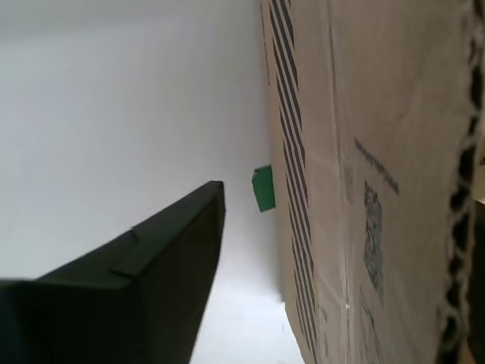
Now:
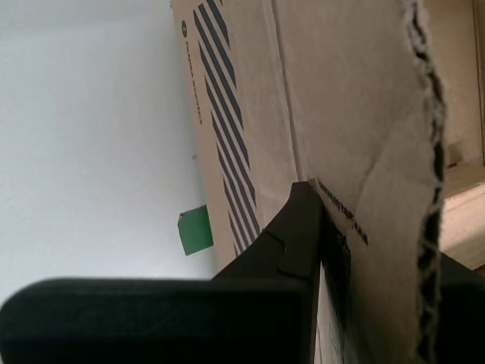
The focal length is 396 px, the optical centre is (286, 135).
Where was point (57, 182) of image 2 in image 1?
hidden
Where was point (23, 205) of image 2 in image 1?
hidden
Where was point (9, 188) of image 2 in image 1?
hidden
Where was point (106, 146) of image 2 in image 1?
hidden
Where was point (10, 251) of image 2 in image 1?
hidden
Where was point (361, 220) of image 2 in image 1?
on the gripper
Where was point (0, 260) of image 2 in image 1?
hidden
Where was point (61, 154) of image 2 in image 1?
hidden
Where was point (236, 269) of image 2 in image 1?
on the gripper
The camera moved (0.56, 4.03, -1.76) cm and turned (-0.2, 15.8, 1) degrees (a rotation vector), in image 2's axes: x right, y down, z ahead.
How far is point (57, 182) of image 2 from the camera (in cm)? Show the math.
Match in image 1: hidden, so can't triangulate
Estimated depth ~ 21.0 cm
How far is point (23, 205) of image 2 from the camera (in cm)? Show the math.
Match in image 1: hidden, so can't triangulate
Estimated depth ~ 20.4 cm
